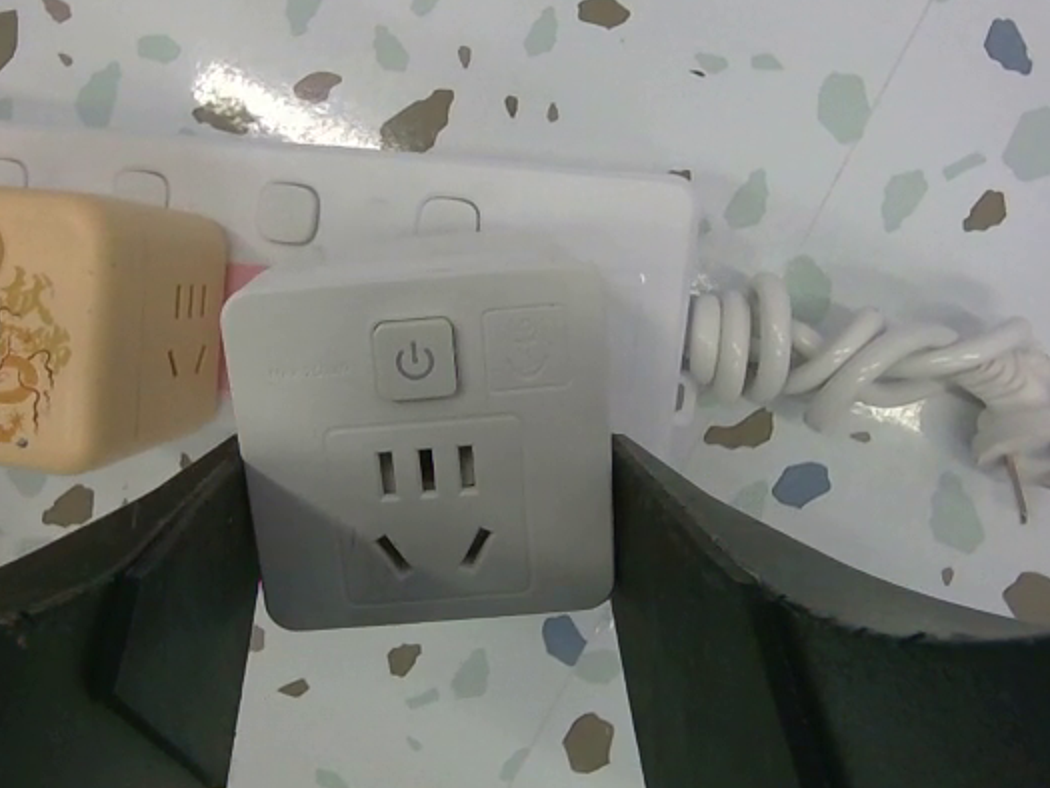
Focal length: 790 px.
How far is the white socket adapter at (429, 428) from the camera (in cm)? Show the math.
Real size ~ 5.7 cm
Edges: (240, 442), (606, 416)
Size in pixels = sqrt((606 - 240)**2 + (442 - 416)**2) = 367 px
Distance = focal length * real size / size in pixels = 790 * 5.7 / 367 = 12.3 cm
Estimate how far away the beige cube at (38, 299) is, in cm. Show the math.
Real size ~ 5.4 cm
Edges: (25, 466), (48, 193)
Size in pixels = sqrt((48 - 25)**2 + (466 - 193)**2) = 274 px
Distance = focal length * real size / size in pixels = 790 * 5.4 / 274 = 15.6 cm
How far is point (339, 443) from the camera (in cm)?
12.3
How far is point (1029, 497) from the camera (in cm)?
21.1
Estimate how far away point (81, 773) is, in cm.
7.2
